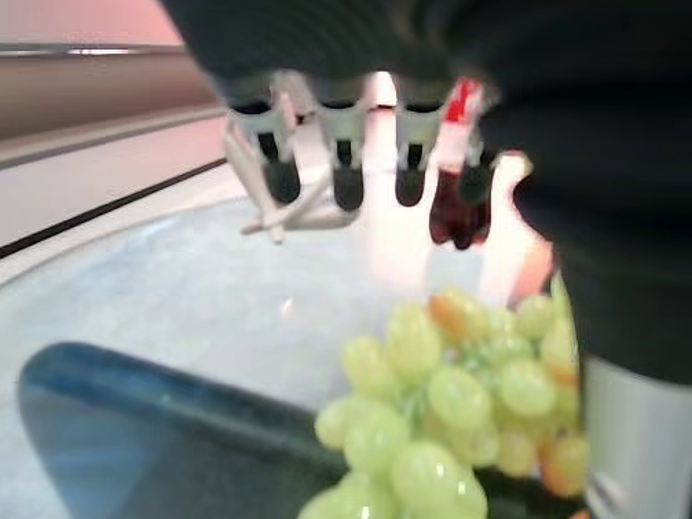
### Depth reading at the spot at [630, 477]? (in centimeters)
6.0 cm

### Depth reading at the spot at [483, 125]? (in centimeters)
6.6 cm

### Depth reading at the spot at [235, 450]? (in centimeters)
21.1 cm

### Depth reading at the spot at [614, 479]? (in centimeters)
6.3 cm

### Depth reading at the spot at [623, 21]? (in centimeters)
4.2 cm

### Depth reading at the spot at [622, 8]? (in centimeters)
4.1 cm

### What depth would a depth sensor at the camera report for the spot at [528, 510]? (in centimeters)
16.2 cm

